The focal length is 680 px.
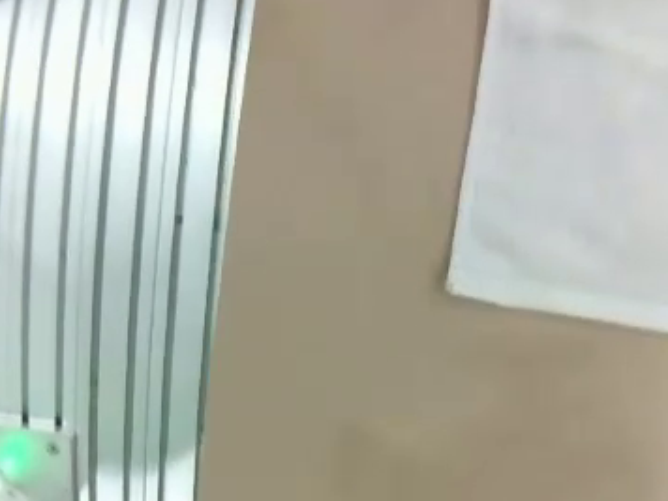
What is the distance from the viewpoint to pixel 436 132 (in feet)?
1.256

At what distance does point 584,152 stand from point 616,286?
3.32 inches

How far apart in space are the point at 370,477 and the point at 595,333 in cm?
16.7

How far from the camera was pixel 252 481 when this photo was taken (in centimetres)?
39.3

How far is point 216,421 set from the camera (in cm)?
38.8

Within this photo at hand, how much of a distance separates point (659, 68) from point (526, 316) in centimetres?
18.2

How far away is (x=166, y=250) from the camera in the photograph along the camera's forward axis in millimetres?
507

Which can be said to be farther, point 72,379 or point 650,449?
point 72,379

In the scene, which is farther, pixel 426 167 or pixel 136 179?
pixel 136 179

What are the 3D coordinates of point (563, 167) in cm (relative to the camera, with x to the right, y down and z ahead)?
(13.7, -5.2, 39.0)

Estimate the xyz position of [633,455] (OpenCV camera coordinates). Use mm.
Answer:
(203, 132, 412)

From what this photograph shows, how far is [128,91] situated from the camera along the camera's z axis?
49.6cm

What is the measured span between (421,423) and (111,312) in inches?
10.20

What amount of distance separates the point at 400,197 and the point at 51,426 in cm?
34.9

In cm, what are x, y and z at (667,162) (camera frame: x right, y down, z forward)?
(21.0, -6.1, 39.5)

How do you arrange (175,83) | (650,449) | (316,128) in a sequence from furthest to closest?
(175,83) → (650,449) → (316,128)

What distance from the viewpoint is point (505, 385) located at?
1.312 ft

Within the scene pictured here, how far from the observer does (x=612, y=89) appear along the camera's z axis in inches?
15.29

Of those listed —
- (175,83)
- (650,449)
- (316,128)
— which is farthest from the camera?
(175,83)

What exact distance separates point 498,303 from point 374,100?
0.138m

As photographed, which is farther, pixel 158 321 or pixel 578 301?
pixel 158 321

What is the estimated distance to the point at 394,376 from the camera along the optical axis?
394 millimetres

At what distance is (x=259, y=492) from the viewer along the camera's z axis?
394mm
